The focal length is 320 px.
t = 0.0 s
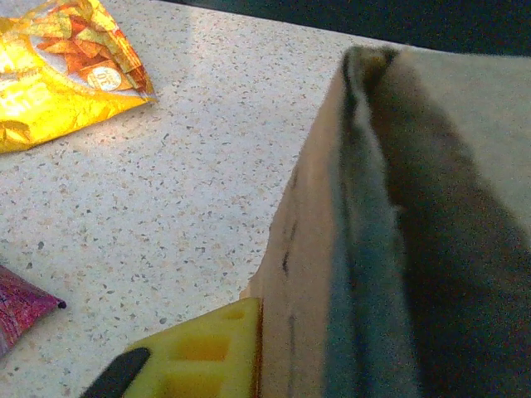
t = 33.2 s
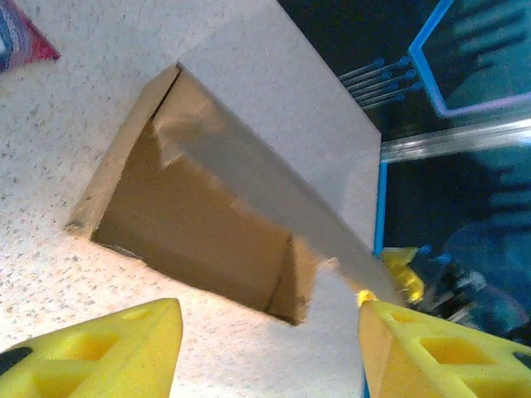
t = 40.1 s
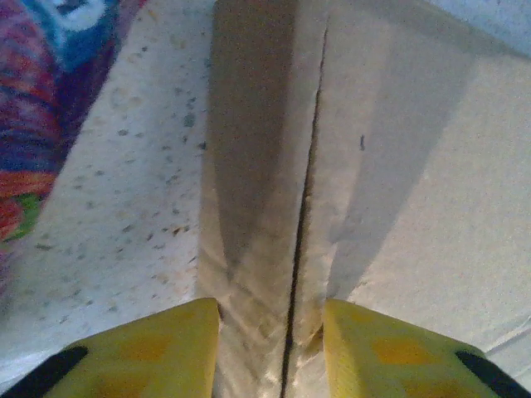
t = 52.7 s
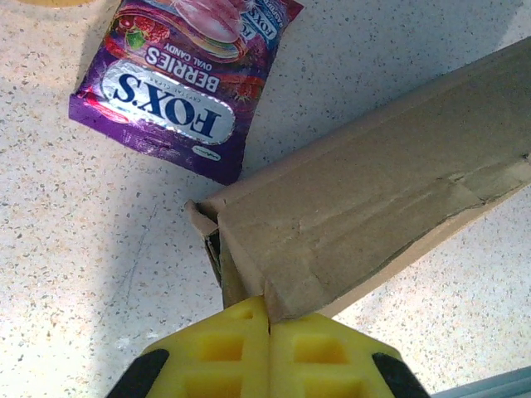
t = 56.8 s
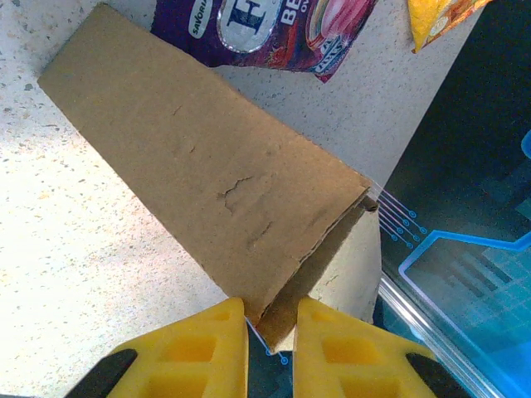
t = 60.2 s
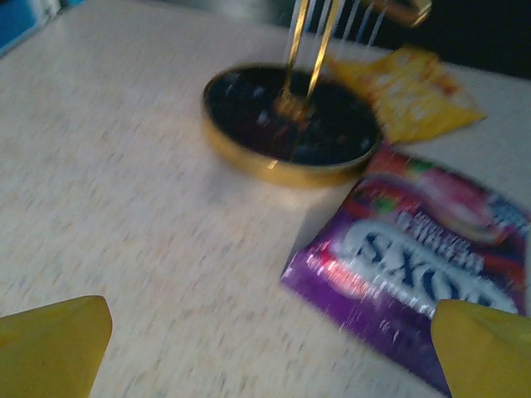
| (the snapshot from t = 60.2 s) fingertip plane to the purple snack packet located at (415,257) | 7.8 cm |
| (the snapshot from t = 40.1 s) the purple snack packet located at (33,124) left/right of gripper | left |
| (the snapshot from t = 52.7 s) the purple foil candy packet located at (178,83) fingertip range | 19.4 cm |
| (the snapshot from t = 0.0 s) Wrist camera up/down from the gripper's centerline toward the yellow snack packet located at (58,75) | up |
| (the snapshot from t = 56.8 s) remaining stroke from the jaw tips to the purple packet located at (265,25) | 14.4 cm |
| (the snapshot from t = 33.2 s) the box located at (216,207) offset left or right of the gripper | left 6.3 cm |
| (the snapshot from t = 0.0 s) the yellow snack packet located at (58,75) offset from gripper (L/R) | left 13.9 cm |
